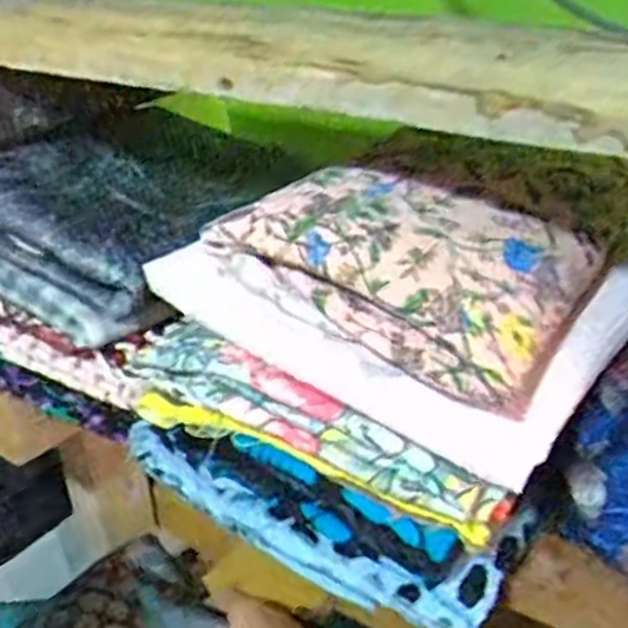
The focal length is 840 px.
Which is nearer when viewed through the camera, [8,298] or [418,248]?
[418,248]

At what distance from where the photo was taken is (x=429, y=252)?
0.360m

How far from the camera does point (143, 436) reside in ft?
1.405

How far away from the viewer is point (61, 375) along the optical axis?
0.495 m

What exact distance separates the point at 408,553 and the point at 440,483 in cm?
3.5

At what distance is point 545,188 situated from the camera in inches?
16.56

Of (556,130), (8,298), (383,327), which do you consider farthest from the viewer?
(8,298)

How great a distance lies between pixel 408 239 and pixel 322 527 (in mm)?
137

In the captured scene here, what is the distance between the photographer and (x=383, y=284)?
0.345 m

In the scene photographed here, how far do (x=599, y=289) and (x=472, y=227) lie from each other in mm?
75

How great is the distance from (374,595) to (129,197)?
0.275 m

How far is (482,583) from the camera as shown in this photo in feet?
1.199

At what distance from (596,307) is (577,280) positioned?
0.065ft

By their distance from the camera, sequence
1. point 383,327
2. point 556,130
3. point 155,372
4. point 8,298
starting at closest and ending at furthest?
point 556,130 < point 383,327 < point 155,372 < point 8,298

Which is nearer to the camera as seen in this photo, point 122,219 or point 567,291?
point 567,291

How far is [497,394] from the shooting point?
1.074 ft

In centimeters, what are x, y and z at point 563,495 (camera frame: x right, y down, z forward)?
(11.1, 8.0, 36.4)

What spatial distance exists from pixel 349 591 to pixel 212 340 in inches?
5.42

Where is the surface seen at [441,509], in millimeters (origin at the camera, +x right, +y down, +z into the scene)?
(55, 84, 352)

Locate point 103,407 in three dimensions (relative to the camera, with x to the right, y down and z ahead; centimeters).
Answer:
(-12.1, 5.4, 47.8)

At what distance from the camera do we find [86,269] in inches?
17.48

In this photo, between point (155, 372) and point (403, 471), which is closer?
point (403, 471)

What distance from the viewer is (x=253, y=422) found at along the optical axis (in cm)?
39.2
